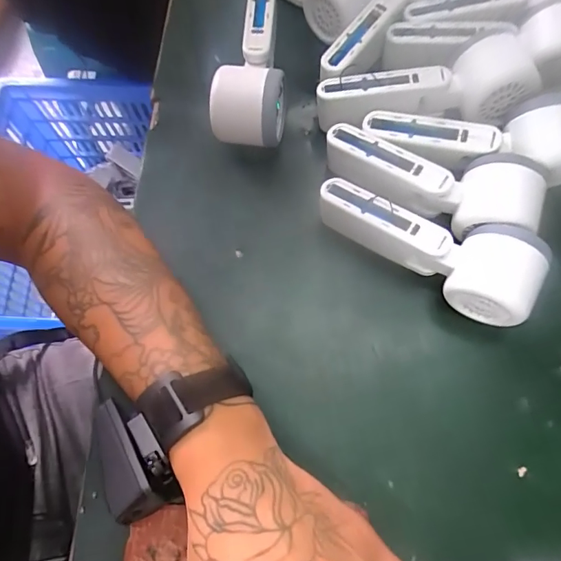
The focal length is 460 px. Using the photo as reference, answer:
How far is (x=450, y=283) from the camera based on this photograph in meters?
0.325

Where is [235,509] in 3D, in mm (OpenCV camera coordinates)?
(-23, 116, 225)

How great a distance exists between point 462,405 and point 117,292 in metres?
0.252

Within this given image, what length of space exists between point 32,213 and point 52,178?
0.030 meters

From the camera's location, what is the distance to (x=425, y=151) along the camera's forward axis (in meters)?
0.360

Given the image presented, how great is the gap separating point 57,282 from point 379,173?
24.4 centimetres

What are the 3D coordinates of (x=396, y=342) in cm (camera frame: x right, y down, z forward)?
(8.7, 4.7, 34.1)

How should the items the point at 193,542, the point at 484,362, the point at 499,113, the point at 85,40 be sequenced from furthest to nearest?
1. the point at 85,40
2. the point at 499,113
3. the point at 484,362
4. the point at 193,542

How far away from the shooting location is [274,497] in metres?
0.232

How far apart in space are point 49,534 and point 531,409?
41.7 cm

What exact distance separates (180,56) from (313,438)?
1.791 feet

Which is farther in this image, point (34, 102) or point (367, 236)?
point (34, 102)

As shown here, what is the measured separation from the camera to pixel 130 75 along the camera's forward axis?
2.662 feet

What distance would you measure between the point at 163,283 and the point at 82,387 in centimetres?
24.5

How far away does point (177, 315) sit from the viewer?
28.5cm

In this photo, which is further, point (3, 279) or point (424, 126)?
point (3, 279)

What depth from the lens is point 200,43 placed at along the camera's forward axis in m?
0.626

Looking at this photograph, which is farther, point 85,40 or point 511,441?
point 85,40

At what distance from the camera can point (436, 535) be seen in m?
0.293

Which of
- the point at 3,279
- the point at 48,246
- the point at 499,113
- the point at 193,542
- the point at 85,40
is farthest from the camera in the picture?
the point at 3,279

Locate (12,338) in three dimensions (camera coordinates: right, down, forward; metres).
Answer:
(-0.282, 0.062, 0.476)

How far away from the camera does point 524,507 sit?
301 millimetres

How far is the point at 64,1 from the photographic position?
643 mm
